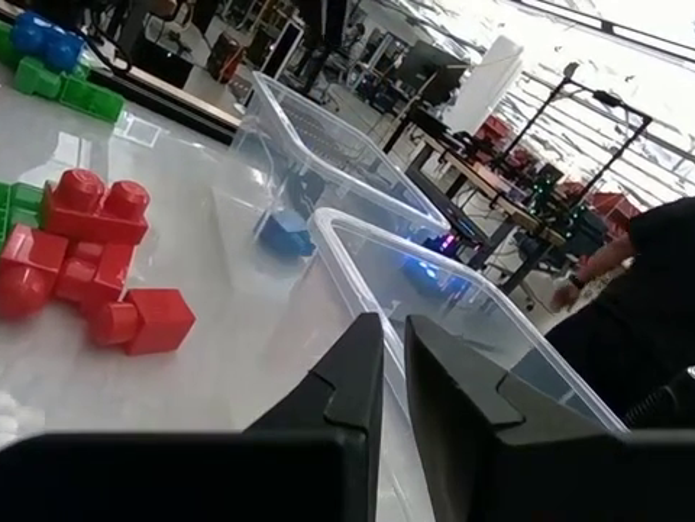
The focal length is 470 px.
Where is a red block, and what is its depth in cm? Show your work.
Position in the image: (90, 215)
Opposite edges: (91, 242), (99, 180)
Apparent span = √((99 - 91)² + (242 - 180)²) = 63 px
Actual span ≈ 4.3 cm
Depth = focal length · actual span / apparent span = 470 · 4.3 / 63 = 32.1 cm
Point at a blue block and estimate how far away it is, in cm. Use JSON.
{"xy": [42, 41], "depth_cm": 51.1}
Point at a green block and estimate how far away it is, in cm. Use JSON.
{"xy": [90, 99], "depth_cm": 54.5}
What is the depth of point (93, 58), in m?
0.660
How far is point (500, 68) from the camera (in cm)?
371.3
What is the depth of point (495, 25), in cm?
479.0
